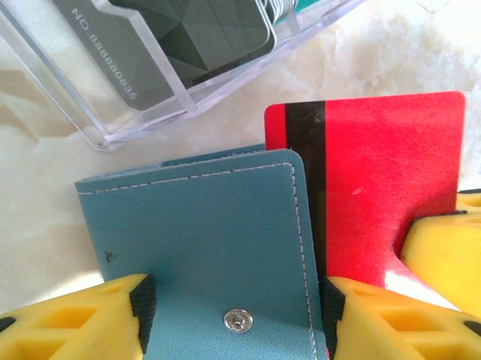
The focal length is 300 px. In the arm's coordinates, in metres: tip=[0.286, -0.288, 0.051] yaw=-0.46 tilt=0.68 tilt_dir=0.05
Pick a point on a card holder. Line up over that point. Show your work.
Card holder: pixel (210, 232)
Spot straight below the gripper: (238, 290)
Error right in the image ≈ -0.011 m
Error up in the image ≈ 0.022 m
Image right, in the arm's axes = (cos(yaw), sin(yaw)) = (cos(-0.46), sin(-0.46)) = (0.896, -0.444)
Image up, in the arm's axes = (-sin(yaw), cos(yaw)) = (0.444, 0.896)
Move = error right × image right + error up × image up = -0.011 × (0.896, -0.444) + 0.022 × (0.444, 0.896) = (0.000, 0.025) m
Target = tip + move = (0.286, -0.288) + (0.000, 0.025) = (0.286, -0.263) m
Distance to move = √(0.000² + 0.025²) = 0.025 m
Already lined up (within 0.02 m)? 0.025 ≥ 0.02, so no
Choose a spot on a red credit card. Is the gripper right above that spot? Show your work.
Red credit card: pixel (391, 187)
Spot straight below the gripper: (238, 290)
Error right in the image ≈ 0.032 m
Error up in the image ≈ 0.035 m
Image right, in the arm's axes = (cos(yaw), sin(yaw)) = (cos(-0.46), sin(-0.46)) = (0.896, -0.444)
Image up, in the arm's axes = (-sin(yaw), cos(yaw)) = (0.444, 0.896)
Move = error right × image right + error up × image up = 0.032 × (0.896, -0.444) + 0.035 × (0.444, 0.896) = (0.044, 0.017) m
Target = tip + move = (0.286, -0.288) + (0.044, 0.017) = (0.330, -0.271) m
Distance to move = √(0.044² + 0.017²) = 0.047 m
Lined up (within 0.02 m)? 0.047 ≥ 0.02, so no
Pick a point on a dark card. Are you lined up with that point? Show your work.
Dark card: pixel (134, 63)
Spot straight below the gripper: (238, 290)
Error right in the image ≈ -0.025 m
Error up in the image ≈ 0.069 m
Image right, in the arm's axes = (cos(yaw), sin(yaw)) = (cos(-0.46), sin(-0.46)) = (0.896, -0.444)
Image up, in the arm's axes = (-sin(yaw), cos(yaw)) = (0.444, 0.896)
Move = error right × image right + error up × image up = -0.025 × (0.896, -0.444) + 0.069 × (0.444, 0.896) = (0.008, 0.073) m
Target = tip + move = (0.286, -0.288) + (0.008, 0.073) = (0.294, -0.215) m
Distance to move = √(0.008² + 0.073²) = 0.073 m
Lined up (within 0.02 m)? 0.073 ≥ 0.02, so no
